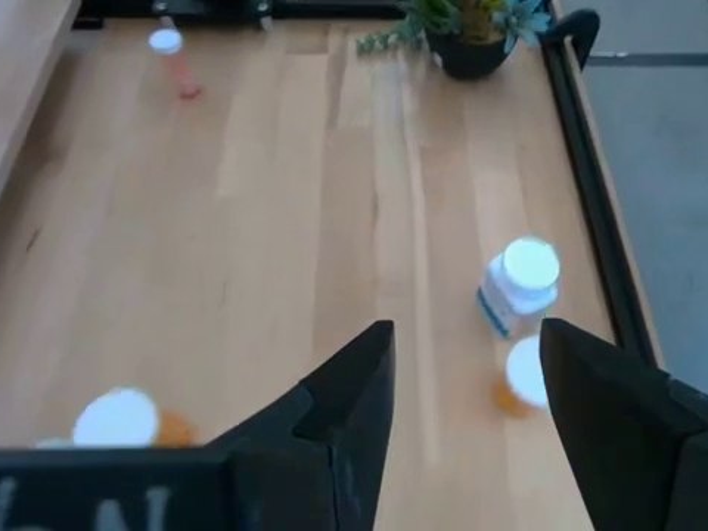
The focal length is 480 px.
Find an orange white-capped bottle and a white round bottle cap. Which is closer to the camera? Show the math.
Orange white-capped bottle: pixel (167, 37), depth: about 43.6 cm
White round bottle cap: pixel (118, 422), depth: about 27.8 cm
Comparison: 27.8 < 43.6
Closer: white round bottle cap
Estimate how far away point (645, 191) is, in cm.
155.8
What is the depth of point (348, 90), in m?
0.50
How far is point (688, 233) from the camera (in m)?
1.49
